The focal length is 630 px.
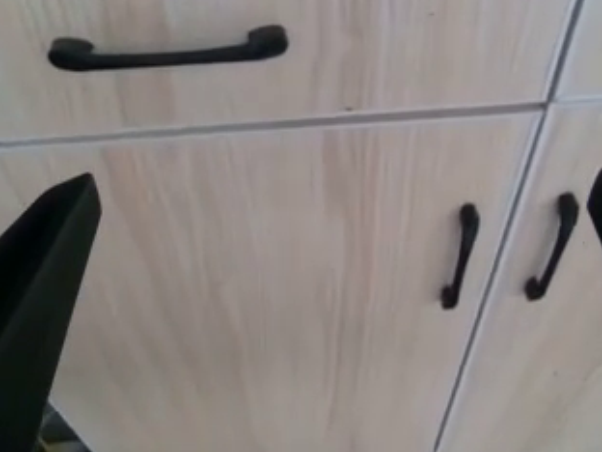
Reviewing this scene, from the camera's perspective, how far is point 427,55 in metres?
0.377

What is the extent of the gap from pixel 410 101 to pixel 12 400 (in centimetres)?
35.5

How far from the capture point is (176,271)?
548 mm

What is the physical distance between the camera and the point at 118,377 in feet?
2.360

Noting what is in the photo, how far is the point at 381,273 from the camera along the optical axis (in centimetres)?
58.0

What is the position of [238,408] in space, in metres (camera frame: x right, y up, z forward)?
(-0.081, -0.237, 0.823)

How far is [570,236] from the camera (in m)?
0.532

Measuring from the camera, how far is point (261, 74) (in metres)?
0.376

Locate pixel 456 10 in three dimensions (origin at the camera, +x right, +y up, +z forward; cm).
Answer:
(8.8, 12.1, 35.4)

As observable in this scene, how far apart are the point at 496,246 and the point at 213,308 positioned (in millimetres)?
269

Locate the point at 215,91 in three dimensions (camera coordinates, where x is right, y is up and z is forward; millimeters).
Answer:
(-52, 81, 384)

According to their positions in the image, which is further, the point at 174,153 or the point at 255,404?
the point at 255,404

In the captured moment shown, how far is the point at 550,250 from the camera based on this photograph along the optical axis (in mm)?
572

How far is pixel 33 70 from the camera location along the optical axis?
0.359 meters

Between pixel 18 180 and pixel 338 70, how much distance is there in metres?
0.234

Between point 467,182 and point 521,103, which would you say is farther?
point 467,182

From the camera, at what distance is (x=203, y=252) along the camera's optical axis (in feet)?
1.735

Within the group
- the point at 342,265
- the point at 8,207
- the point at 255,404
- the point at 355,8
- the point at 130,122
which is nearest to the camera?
the point at 355,8

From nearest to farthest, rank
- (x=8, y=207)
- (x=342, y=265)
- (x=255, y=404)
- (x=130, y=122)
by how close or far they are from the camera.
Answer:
(x=130, y=122), (x=8, y=207), (x=342, y=265), (x=255, y=404)

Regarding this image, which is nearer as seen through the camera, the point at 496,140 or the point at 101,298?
the point at 496,140

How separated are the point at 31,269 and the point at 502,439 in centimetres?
99.4

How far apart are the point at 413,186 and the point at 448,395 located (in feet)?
1.512

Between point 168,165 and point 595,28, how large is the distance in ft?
0.934
